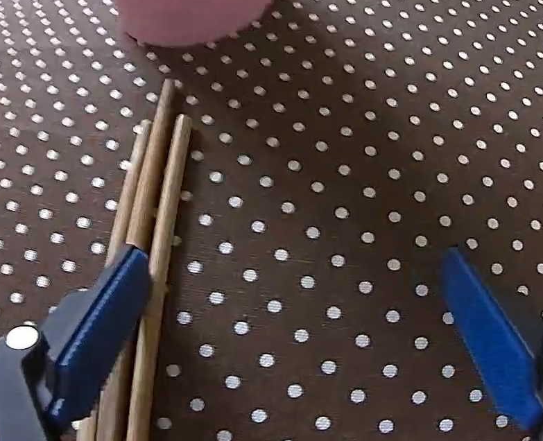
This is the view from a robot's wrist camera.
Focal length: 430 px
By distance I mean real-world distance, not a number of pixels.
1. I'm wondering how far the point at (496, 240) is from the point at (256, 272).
It's about 7.9 cm.
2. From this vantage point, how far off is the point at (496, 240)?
It's 12.8 cm away.
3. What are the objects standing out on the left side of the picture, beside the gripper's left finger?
They are three thin wooden sticks that resemble chopsticks.
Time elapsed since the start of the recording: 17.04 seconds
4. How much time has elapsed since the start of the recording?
The elapsed time since the start of the recording is 17.04 seconds.
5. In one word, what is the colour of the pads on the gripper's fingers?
Blue
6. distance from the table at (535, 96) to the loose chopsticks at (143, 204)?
Estimated: 16.3 cm.
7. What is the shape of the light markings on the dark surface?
Small round dots
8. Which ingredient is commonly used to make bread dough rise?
Yeast
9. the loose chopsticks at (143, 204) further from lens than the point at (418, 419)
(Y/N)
Y.
